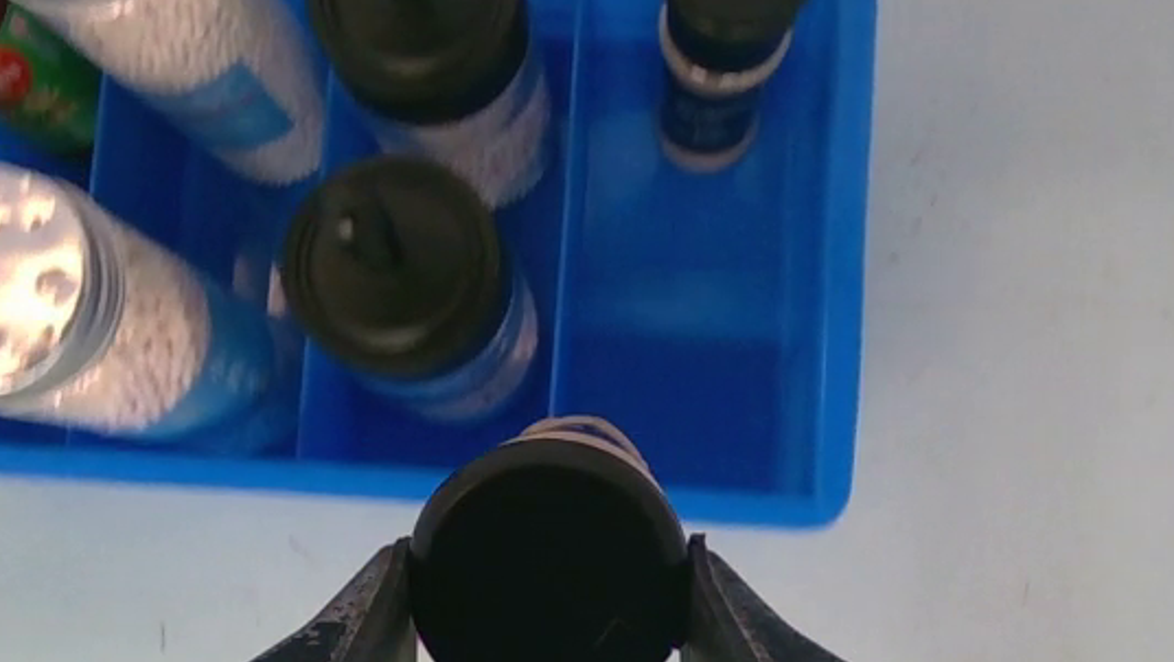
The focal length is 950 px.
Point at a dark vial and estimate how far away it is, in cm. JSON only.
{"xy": [548, 592], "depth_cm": 11.8}
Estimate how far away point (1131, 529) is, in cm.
34.7
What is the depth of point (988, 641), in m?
0.349
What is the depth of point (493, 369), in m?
0.301
